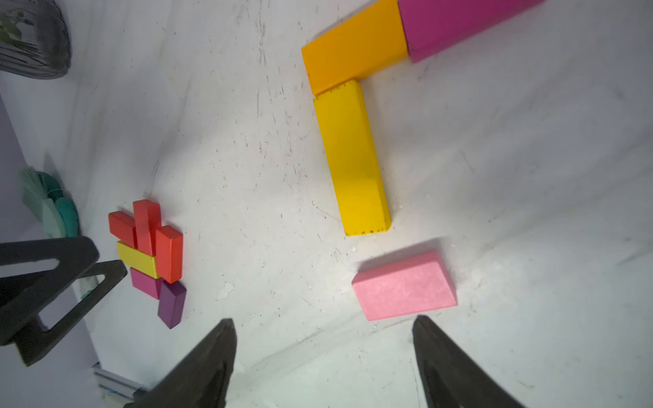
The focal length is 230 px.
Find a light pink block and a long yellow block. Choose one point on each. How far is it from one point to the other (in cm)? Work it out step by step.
Light pink block: at (409, 286), depth ≈ 14.7 cm
Long yellow block: at (341, 111), depth ≈ 14.4 cm
Offset in the image plane ≈ 11.3 cm
Depth offset = 14.7 - 14.4 = 0.3 cm
Total distance = √(offset in the image plane² + depth offset²) = √(11.3² + 0.3²) = 11.3 cm
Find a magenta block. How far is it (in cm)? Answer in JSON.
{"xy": [438, 21], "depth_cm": 11.4}
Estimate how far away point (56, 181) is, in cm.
41.4
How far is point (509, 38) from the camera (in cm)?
11.5
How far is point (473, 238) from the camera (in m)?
0.14
